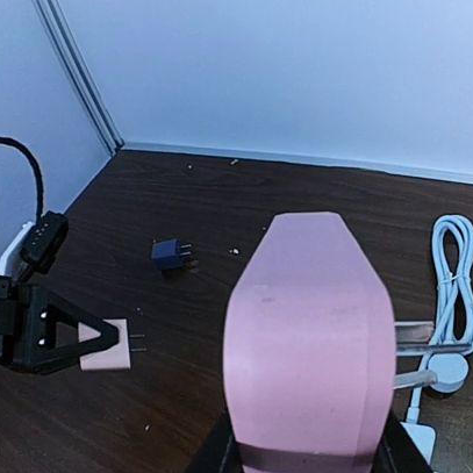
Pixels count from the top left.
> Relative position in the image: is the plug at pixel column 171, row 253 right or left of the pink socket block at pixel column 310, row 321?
left
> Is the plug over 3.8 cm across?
yes
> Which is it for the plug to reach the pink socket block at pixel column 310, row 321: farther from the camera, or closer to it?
closer
